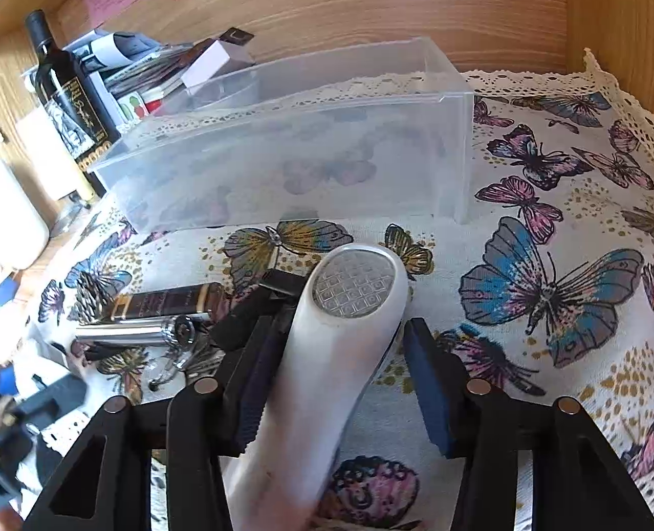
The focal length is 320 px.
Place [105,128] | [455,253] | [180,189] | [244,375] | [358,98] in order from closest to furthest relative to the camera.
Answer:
[244,375] → [358,98] → [455,253] → [180,189] → [105,128]

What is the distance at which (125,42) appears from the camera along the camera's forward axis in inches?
10.85

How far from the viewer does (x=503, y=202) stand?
0.528 feet

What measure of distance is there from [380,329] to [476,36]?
1.261ft

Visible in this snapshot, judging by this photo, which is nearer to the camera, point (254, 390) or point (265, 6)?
point (254, 390)

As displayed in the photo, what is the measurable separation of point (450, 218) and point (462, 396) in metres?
0.113

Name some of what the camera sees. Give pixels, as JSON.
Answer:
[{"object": "lace-edged cloth", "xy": [604, 243]}]

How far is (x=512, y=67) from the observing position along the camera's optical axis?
0.294 m

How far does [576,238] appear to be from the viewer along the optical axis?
13.0 centimetres

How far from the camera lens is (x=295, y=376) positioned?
0.329ft

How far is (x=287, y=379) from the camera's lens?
0.100 meters

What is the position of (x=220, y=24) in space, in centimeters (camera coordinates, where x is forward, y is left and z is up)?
(31.8, 15.0, 32.3)

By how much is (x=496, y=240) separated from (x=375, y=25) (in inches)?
12.62

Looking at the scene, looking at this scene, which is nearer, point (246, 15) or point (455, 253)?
point (455, 253)

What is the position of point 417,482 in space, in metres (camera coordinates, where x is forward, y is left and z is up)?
(0.086, -0.030, -0.075)

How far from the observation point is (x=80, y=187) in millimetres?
352

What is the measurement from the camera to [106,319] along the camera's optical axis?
159 millimetres

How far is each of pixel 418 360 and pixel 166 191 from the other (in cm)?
18.0
